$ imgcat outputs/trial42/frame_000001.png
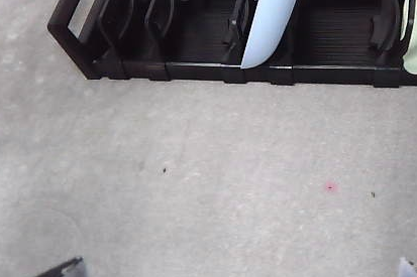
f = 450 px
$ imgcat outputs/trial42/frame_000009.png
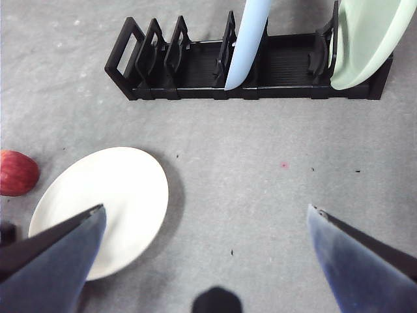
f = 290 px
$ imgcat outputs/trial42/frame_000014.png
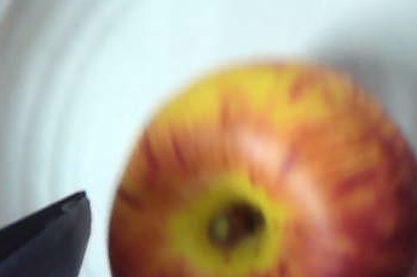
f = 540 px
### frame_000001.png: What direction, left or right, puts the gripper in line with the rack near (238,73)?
left

